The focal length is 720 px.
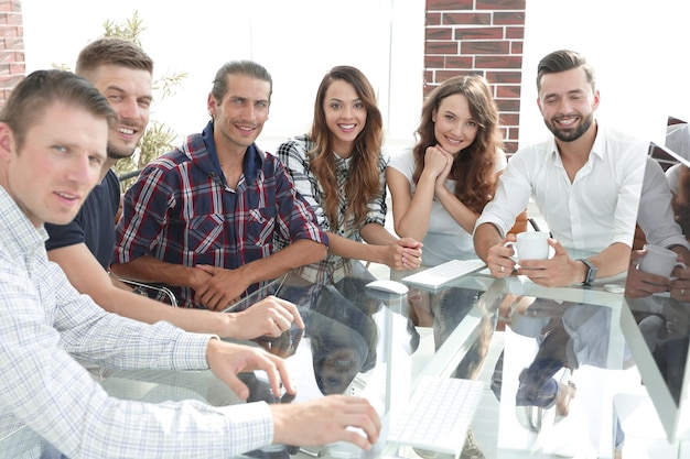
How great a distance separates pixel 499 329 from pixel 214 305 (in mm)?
864

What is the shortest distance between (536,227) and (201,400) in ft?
5.96

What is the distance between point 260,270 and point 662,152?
1260 mm

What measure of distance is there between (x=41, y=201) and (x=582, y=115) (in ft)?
6.57

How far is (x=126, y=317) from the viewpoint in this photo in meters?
1.68

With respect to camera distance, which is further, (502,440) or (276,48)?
(276,48)

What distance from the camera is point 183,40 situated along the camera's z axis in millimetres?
5797

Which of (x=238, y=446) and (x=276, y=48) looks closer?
(x=238, y=446)

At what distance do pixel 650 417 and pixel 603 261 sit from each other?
3.12 feet

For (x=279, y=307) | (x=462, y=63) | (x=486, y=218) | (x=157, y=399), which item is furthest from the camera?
(x=462, y=63)

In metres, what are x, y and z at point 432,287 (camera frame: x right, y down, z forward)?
(0.25, 0.17, 2.07)

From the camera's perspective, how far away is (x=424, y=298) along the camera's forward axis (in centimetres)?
200

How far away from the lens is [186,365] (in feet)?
4.68

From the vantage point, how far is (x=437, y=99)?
2.94 metres

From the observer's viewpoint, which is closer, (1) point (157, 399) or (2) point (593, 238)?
(1) point (157, 399)

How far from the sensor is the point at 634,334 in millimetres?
1568

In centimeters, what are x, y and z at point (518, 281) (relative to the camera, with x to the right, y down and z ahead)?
(52, 16, 215)

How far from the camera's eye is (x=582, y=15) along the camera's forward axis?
4.91m

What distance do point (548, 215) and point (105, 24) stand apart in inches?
119

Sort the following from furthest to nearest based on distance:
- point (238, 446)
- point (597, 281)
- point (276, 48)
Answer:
point (276, 48)
point (597, 281)
point (238, 446)

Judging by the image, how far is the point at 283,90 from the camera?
574cm

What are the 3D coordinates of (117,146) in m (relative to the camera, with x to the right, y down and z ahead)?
(-0.66, -0.24, 2.09)

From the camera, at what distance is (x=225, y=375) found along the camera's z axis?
4.52 feet
